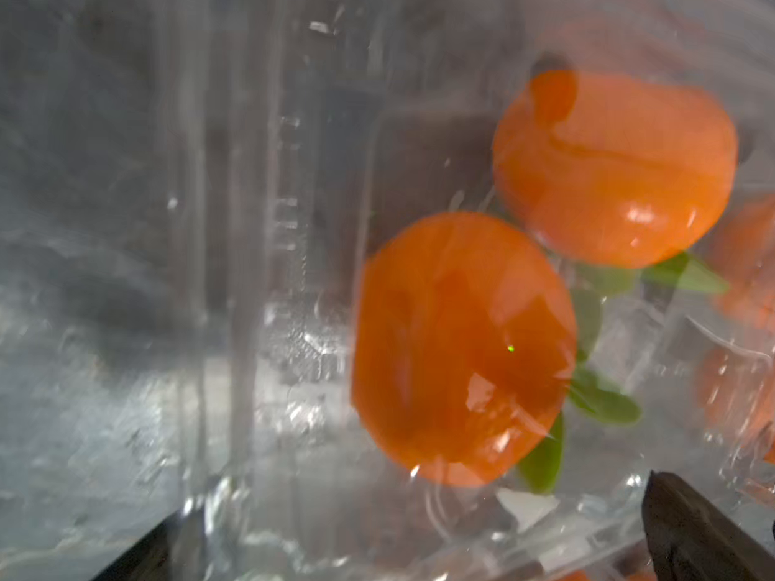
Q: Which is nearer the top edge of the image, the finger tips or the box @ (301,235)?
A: The box @ (301,235) is closer to the top edge than the finger tips.
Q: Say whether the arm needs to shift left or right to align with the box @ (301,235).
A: Left, judging by the image.
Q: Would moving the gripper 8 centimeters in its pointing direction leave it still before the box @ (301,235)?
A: nope
